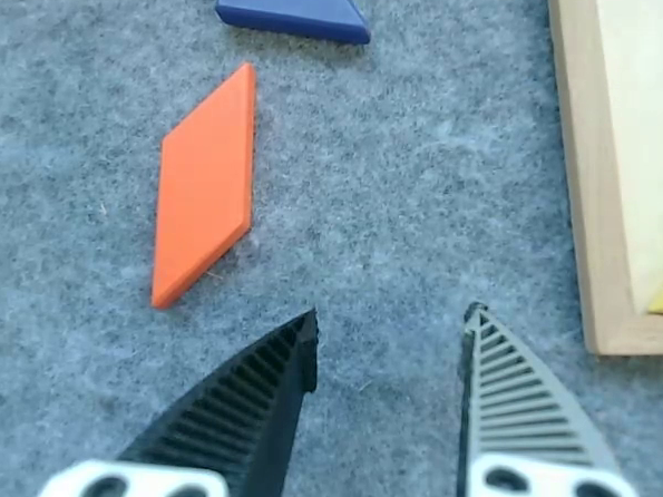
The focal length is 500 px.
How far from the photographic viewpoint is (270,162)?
0.484 ft

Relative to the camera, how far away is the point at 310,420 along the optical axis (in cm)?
13.4

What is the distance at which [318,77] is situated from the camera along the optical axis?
0.491 feet

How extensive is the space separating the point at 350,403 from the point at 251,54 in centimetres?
10.7

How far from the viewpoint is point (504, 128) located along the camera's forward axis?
0.140 m

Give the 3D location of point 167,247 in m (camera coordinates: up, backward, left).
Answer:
(0.000, -0.140, 0.045)

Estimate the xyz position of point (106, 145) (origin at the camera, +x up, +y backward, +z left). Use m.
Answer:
(0.032, -0.156, 0.069)

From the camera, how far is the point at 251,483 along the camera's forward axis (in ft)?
0.262

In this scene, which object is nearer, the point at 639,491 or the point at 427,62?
the point at 639,491

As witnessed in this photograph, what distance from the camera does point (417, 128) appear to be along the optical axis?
0.143 meters

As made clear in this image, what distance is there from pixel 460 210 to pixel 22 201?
132 millimetres

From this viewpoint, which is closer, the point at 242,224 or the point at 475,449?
the point at 475,449

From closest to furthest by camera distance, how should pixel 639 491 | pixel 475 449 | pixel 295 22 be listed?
pixel 475 449
pixel 639 491
pixel 295 22

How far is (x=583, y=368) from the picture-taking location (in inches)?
5.03

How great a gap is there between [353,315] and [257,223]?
38mm

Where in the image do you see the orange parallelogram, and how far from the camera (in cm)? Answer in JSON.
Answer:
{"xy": [205, 184], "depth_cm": 14.1}

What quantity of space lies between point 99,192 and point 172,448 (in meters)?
0.097

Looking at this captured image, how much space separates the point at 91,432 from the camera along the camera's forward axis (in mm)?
142
